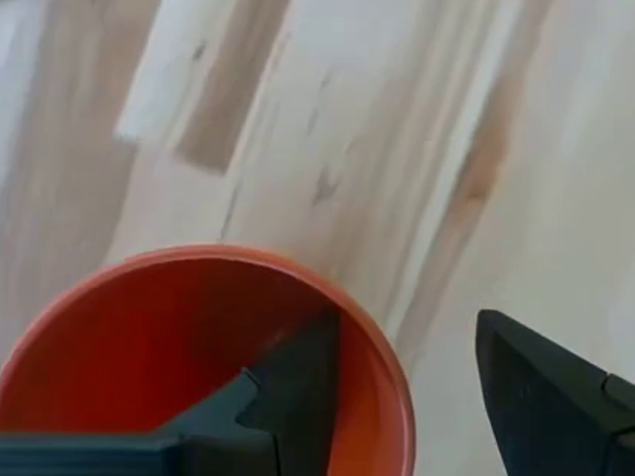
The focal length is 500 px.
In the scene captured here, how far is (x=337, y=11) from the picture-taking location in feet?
0.668

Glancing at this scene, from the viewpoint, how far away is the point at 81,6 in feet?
0.650

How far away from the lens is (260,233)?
0.676 ft

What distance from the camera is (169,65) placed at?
7.91 inches

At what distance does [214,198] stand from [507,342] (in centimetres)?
14.5

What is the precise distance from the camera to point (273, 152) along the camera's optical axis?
205 millimetres

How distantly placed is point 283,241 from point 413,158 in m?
0.065

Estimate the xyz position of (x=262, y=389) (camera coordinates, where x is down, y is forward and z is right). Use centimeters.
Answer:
(2.1, 6.8, -0.7)

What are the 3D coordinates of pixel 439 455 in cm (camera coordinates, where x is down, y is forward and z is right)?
(9.8, 21.5, 5.5)

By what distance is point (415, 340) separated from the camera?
0.695 ft

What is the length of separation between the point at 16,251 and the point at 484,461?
21.4 centimetres

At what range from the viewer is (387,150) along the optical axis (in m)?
0.207

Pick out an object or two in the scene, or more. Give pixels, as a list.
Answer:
- upright orange cup (185, 351)

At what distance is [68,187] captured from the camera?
7.91 inches

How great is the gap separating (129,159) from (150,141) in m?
0.011
